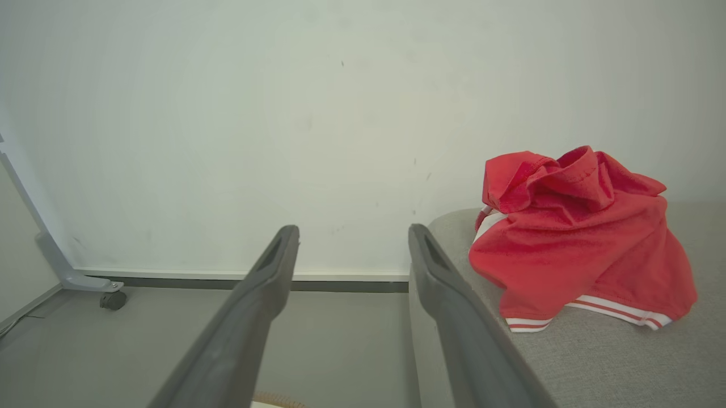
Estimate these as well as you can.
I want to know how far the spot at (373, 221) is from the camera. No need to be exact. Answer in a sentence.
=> That's 69 cm.
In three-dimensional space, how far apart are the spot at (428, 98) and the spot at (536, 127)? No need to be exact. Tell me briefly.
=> Close to 23 cm.
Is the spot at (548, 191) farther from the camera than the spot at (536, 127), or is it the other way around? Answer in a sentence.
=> The spot at (536, 127), it's more distant.
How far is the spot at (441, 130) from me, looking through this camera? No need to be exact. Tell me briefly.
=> 58 cm from the camera.
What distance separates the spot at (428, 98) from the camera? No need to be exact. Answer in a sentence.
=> It's about 56 cm away.
